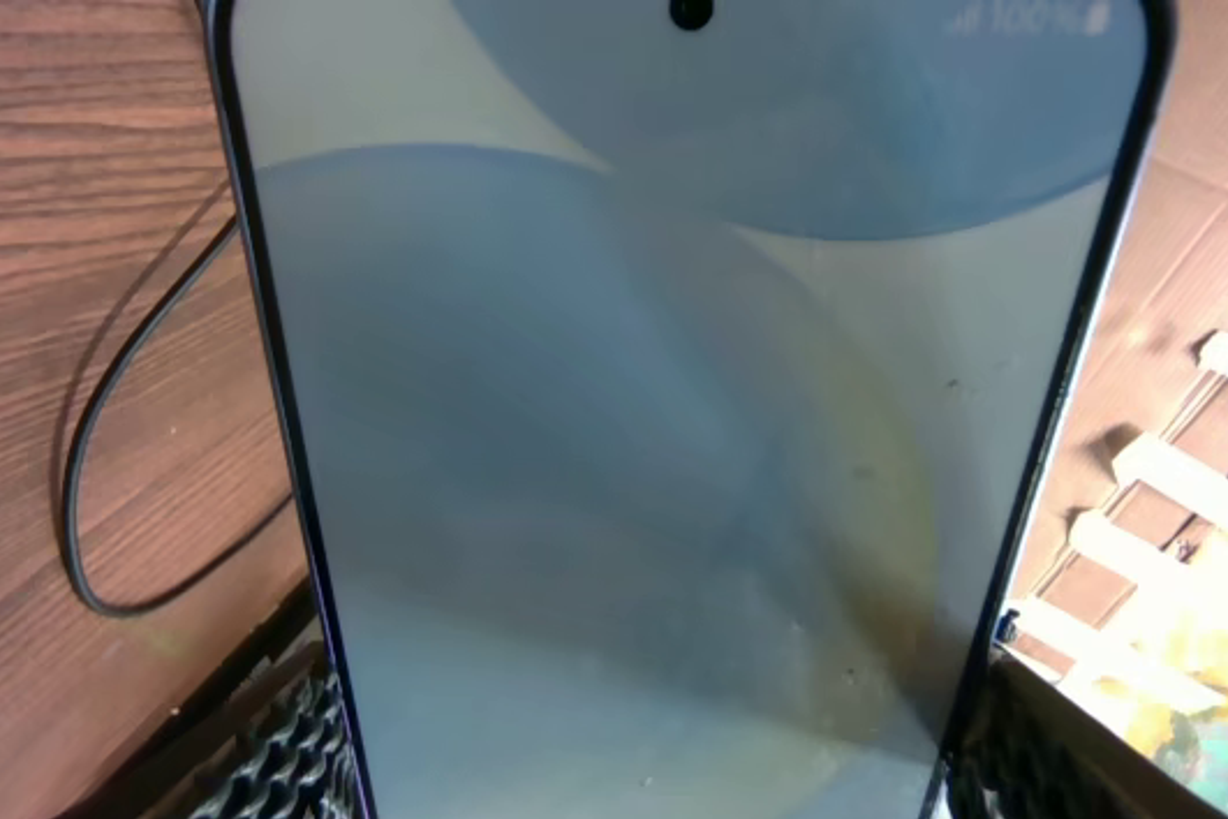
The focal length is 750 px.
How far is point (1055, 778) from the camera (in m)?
0.07
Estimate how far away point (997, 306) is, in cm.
6.7
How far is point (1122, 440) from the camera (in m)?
0.86
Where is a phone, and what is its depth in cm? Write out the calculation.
Pixel: (683, 244)
Endpoints: (283, 416), (1055, 416)
Apparent span = 1055 - 283 = 772 px
True span ~ 7.4 cm
Distance from the camera = focal length * true span / apparent span = 750 * 7.4 / 772 = 7.2 cm
